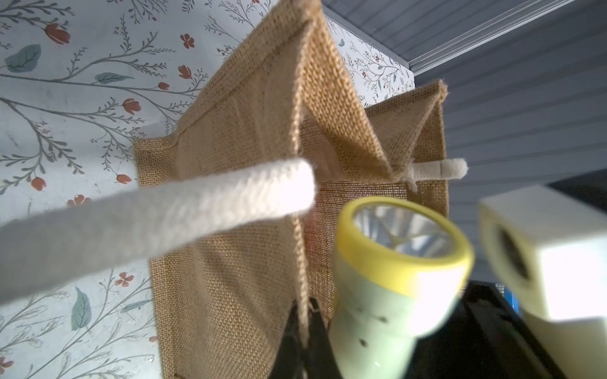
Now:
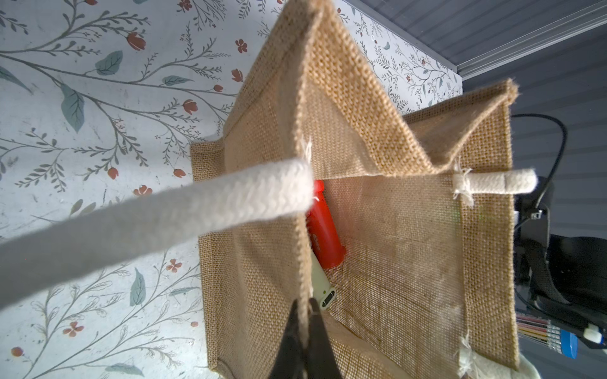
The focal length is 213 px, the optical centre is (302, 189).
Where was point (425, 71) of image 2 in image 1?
[379, 67]
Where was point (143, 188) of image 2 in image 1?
[80, 198]
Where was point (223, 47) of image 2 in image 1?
[167, 42]
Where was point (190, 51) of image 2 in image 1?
[127, 46]
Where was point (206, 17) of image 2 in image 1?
[144, 9]
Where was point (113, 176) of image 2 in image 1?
[39, 187]
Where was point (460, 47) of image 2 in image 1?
[410, 45]
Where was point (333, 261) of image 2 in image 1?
hidden
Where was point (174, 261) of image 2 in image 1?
[124, 274]
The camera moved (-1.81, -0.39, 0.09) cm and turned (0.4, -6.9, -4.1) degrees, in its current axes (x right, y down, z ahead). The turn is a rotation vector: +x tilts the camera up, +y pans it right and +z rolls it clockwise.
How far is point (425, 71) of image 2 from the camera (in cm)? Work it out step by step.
Match in image 1: (379, 67)
Lens distortion: small, but non-square pixels can throw off triangulation
Depth ≈ 54.5 cm
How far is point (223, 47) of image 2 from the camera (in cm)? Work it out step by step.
Match in image 1: (167, 42)
Lens distortion: small, but non-square pixels can throw off triangulation
Depth ≈ 27.5 cm
